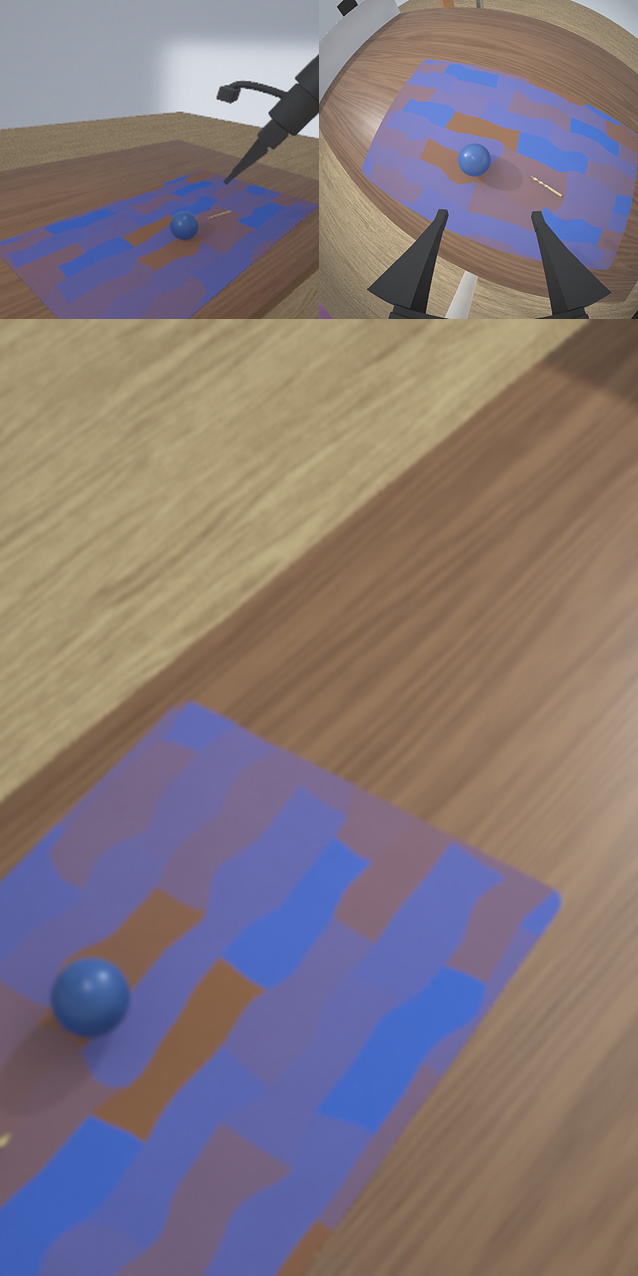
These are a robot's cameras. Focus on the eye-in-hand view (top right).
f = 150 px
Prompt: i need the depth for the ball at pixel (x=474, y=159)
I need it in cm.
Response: Approximately 22.7 centimetres

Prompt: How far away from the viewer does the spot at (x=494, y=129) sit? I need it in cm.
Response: Approximately 29.3 centimetres

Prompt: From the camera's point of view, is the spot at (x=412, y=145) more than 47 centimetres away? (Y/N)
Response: N

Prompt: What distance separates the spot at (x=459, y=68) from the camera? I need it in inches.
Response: Approximately 13.5 inches

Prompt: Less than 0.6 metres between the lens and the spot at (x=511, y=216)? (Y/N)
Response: Y

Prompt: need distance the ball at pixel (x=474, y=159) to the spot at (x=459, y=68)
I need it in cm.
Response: Approximately 27.1 centimetres

